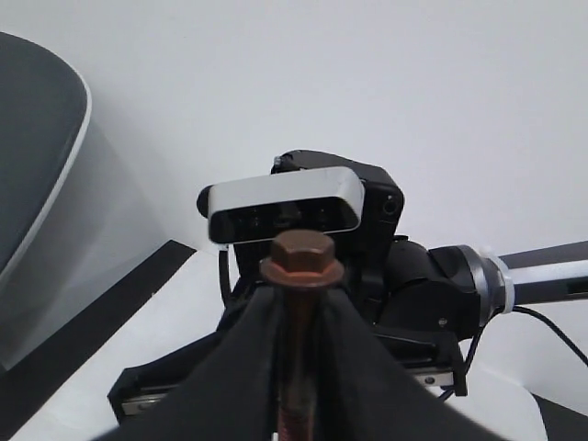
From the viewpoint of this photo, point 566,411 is 67.2 centimetres away.
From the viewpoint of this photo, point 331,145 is 62.9 centimetres away.
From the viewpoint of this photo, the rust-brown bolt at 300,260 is 10.0 centimetres away.
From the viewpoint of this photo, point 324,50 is 58.8 centimetres away.
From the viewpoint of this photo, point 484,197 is 59.8 centimetres away.
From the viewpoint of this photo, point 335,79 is 59.7 centimetres away.
